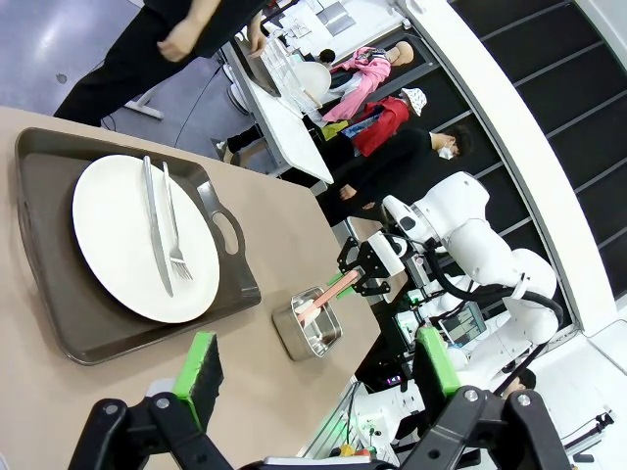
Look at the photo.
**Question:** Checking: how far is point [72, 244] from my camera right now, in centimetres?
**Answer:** approximately 34.5 cm

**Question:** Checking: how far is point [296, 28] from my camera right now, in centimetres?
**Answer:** approximately 386.5 cm

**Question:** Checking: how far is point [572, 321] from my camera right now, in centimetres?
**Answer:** approximately 344.4 cm

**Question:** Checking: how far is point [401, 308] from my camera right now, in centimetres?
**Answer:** approximately 221.5 cm

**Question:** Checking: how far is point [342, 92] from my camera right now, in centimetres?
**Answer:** approximately 230.9 cm

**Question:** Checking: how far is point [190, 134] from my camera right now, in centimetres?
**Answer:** approximately 247.5 cm

